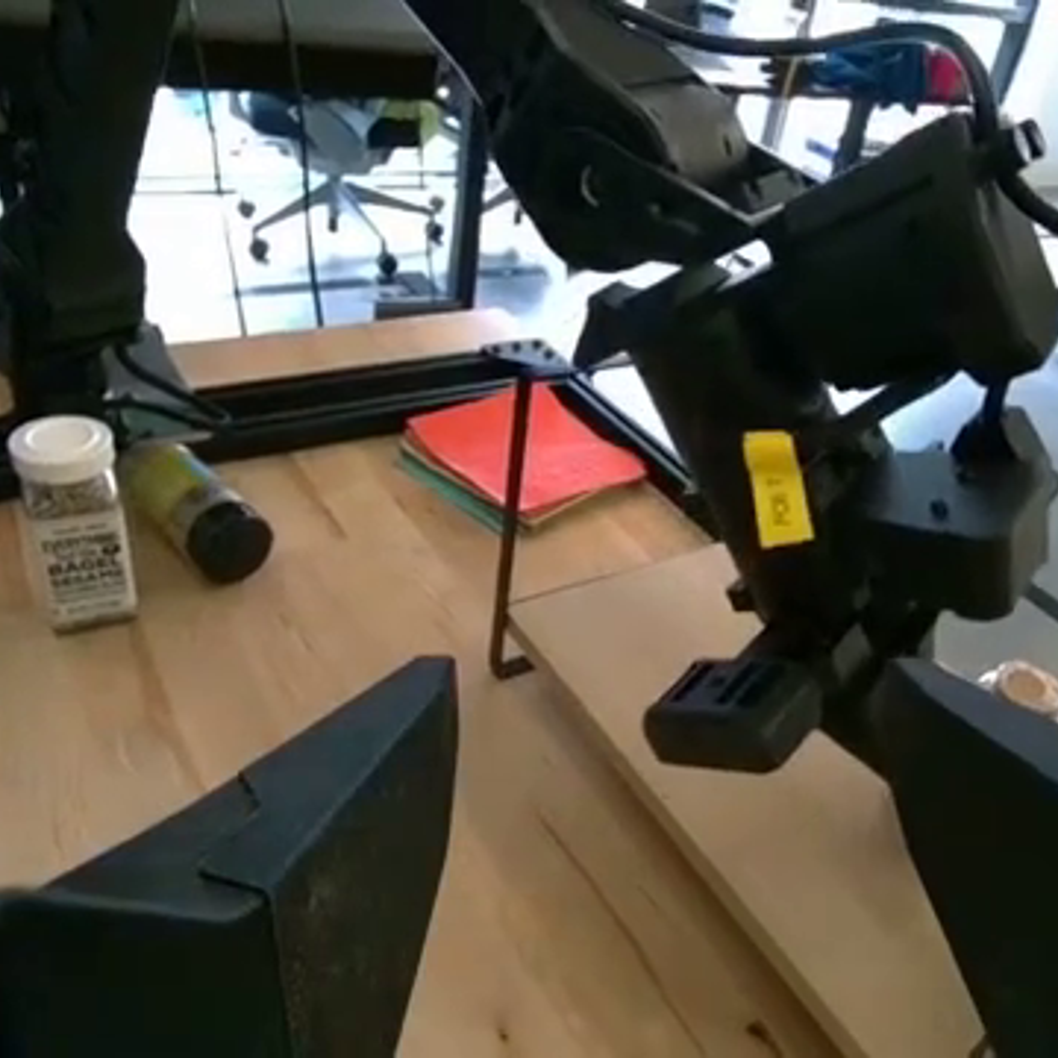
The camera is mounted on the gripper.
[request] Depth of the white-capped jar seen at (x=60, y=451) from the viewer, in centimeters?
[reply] 44.8 cm
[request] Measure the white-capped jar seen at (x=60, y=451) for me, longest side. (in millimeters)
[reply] 111 mm
